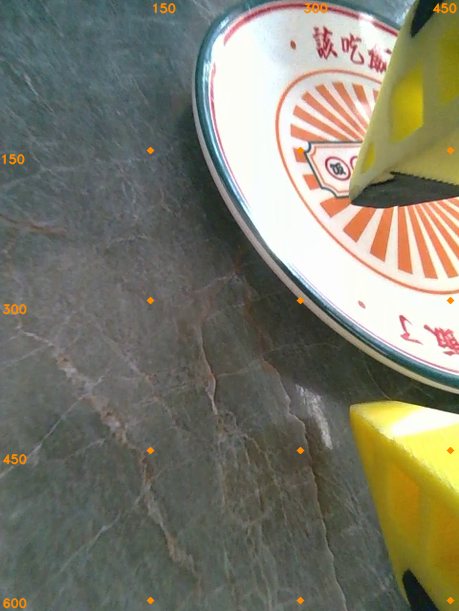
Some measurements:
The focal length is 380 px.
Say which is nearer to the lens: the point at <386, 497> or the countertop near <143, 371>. the point at <386, 497>
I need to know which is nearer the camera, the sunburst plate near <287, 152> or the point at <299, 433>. the point at <299, 433>
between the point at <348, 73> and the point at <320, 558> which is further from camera the point at <348, 73>
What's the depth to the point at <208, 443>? 0.092 m
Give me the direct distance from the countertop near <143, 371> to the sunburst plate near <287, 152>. 0.092 m
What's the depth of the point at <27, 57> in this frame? 0.117 m
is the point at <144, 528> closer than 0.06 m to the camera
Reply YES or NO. NO
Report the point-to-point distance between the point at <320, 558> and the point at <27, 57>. 0.167 m
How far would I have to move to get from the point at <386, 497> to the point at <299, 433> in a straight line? 0.032 m
